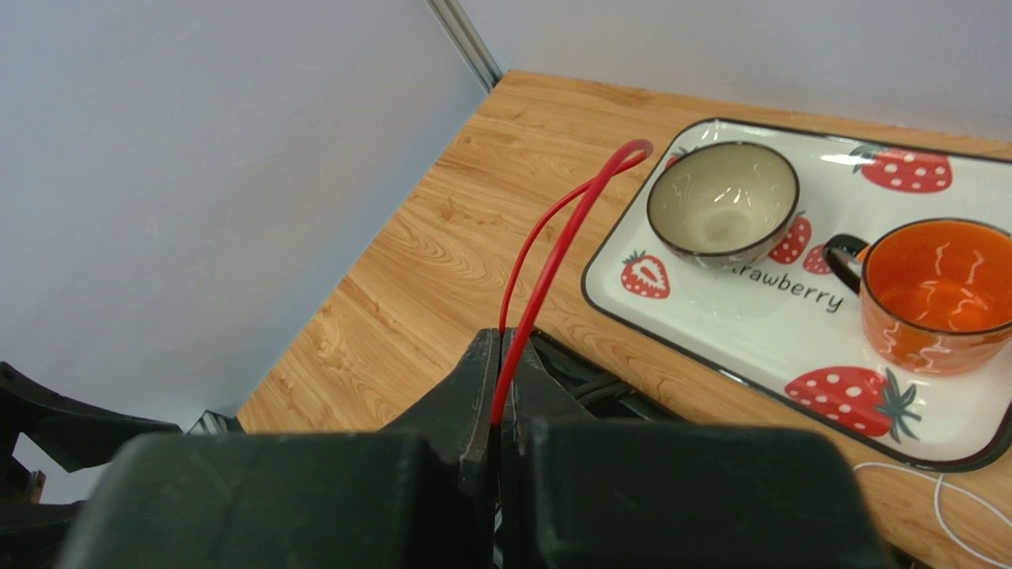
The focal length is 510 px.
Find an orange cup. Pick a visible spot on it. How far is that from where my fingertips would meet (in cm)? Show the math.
Where the fingertips would meet: pixel (497, 341), depth ≈ 14.9 cm
Orange cup: pixel (933, 285), depth ≈ 38.6 cm
Forward = object depth − fingertip depth = 38.6 − 14.9 = 23.7 cm
Right of the fingertips ≈ 33.3 cm
Down from the fingertips ≈ -1.5 cm
Distance = √(forward² + right² + down²) = √(23.7² + 33.3² + (-1.5)²) = 40.9 cm
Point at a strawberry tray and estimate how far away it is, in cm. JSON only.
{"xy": [760, 317], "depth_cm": 45.8}
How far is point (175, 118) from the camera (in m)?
0.629
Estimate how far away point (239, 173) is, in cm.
70.0
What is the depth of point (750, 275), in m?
0.481
